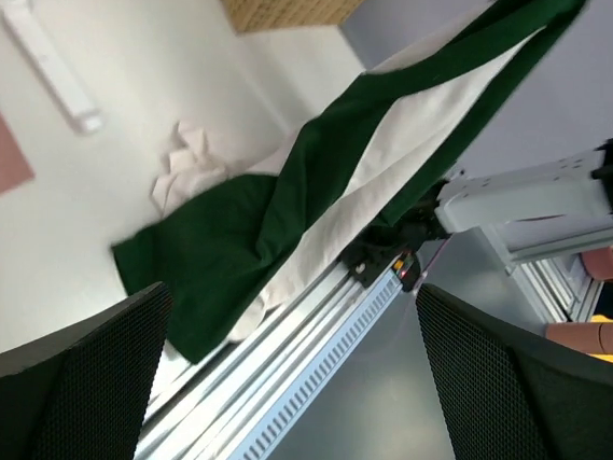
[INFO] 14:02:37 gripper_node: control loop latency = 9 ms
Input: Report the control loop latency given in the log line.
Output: The control loop latency is 9 ms.
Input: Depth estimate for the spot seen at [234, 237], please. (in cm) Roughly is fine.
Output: It's about 50 centimeters away.
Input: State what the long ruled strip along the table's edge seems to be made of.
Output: It seems to be made of metal.
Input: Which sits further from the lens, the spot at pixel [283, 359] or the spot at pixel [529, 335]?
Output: It would be the spot at pixel [283, 359].
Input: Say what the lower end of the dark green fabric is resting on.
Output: a white tabletop
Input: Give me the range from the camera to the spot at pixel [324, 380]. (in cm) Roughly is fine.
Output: Around 59 centimeters.
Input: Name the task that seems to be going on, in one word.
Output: Folding
